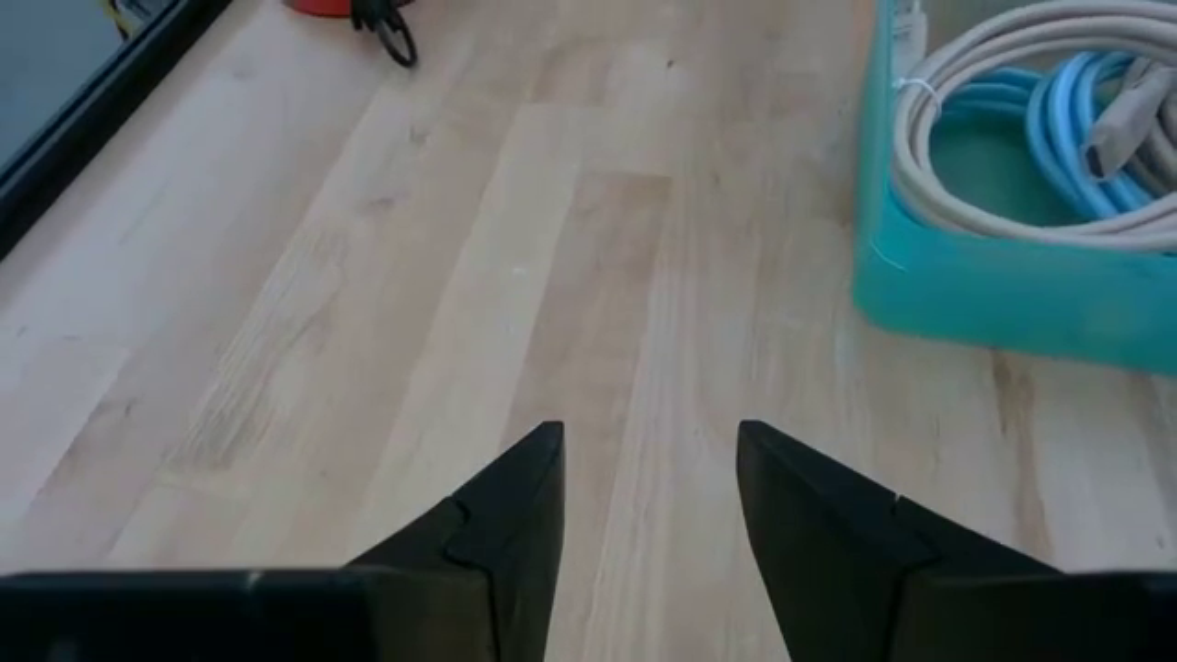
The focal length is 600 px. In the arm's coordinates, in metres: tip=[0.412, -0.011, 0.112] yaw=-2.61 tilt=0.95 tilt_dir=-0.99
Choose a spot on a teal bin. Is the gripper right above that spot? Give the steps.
Teal bin: at (1030, 276)
Going straight down, the gripper lands at: (646, 582)
Error right in the picture: about 0.137 m
Error up in the picture: about 0.087 m
Picture right, in the arm's axes = (cos(yaw), sin(yaw)) = (cos(-2.61), sin(-2.61)) = (-0.862, -0.507)
Picture up, in the arm's axes = (-sin(yaw), cos(yaw)) = (0.507, -0.862)
Move = error right * picture right + error up * picture up = 0.137 * (-0.862, -0.507) + 0.087 * (0.507, -0.862) = (-0.074, -0.144) m
New position = tip + move = (0.412, -0.011) + (-0.074, -0.144) = (0.338, -0.155) m
Distance to move = sqrt((-0.074)^2 + (-0.144)^2) = 0.162 m
Lined up (within 0.02 m)? 0.162 >= 0.02, so no
